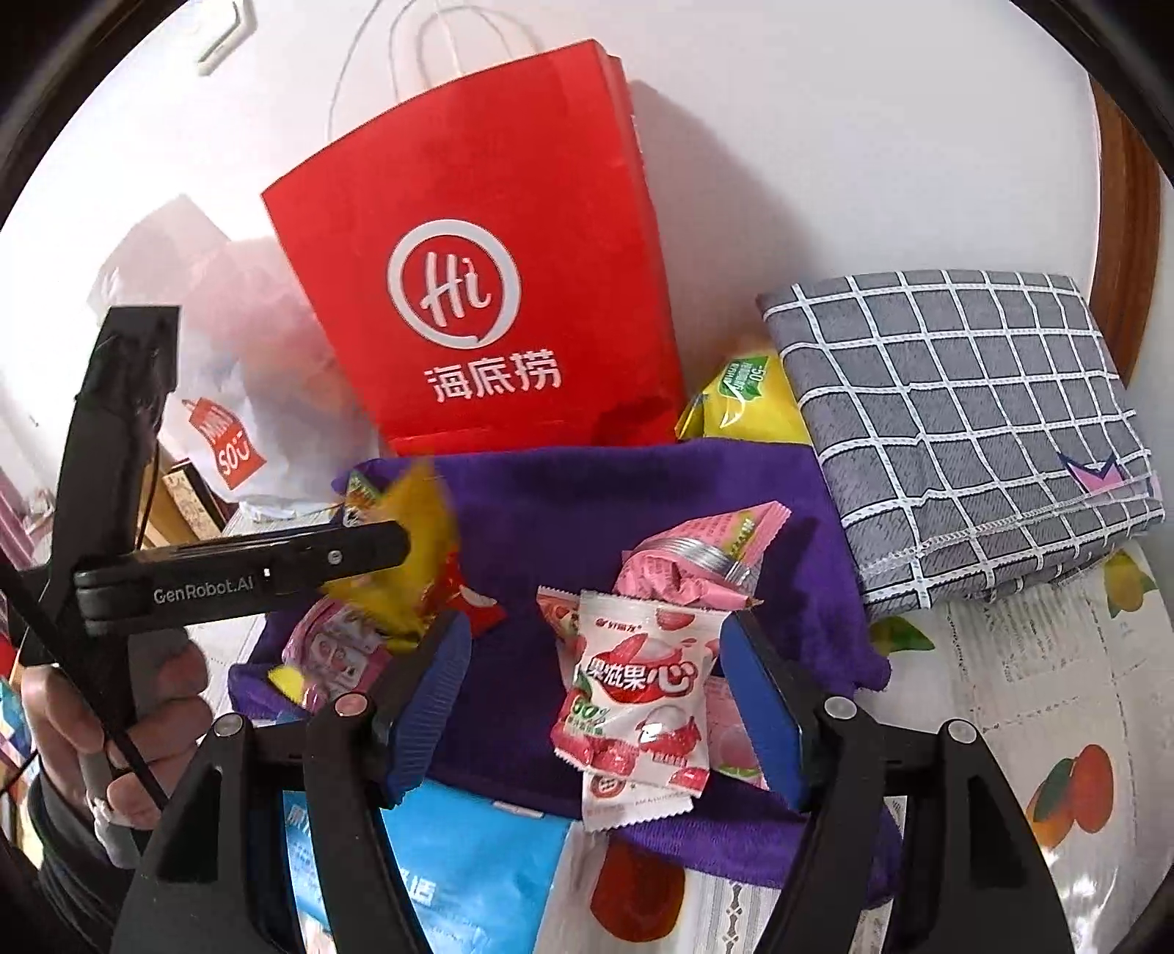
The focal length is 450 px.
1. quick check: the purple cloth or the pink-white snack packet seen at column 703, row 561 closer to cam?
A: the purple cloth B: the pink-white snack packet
B: the pink-white snack packet
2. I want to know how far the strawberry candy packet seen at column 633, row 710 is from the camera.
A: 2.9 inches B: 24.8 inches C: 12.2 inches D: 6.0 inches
D: 6.0 inches
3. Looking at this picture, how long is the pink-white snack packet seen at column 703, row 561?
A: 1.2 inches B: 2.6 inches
B: 2.6 inches
